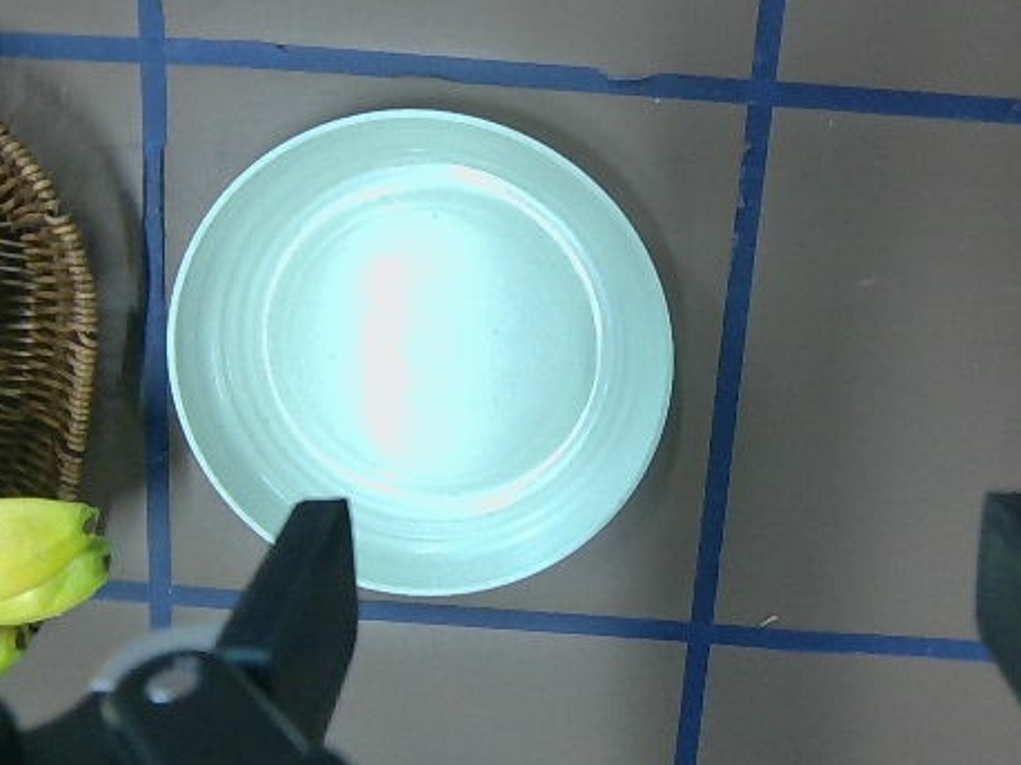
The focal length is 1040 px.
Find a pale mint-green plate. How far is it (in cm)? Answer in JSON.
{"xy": [421, 328], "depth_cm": 42.2}
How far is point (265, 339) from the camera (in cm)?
42.1
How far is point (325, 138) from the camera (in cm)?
39.1
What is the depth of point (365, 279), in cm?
41.7
